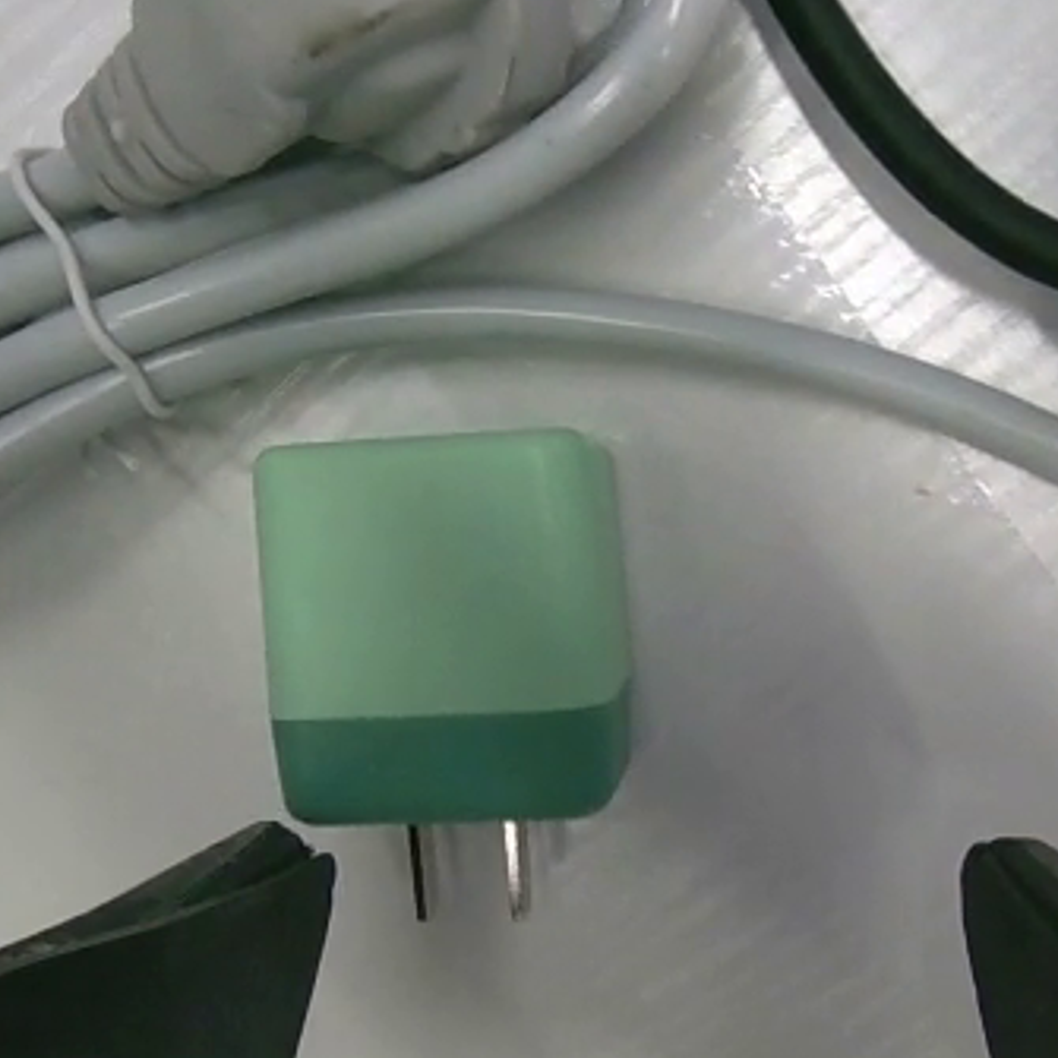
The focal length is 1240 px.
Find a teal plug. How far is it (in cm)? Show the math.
Location: (440, 573)
Endpoints: (268, 690), (631, 666)
Apparent span = sqrt((631 - 268)**2 + (690 - 666)**2) = 364 px
Actual span ~ 4.2 cm
Depth = focal length * actual span / apparent span = 1240 * 4.2 / 364 = 14.3 cm
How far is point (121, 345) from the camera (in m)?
0.141
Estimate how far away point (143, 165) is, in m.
0.130
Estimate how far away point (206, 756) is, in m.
0.175
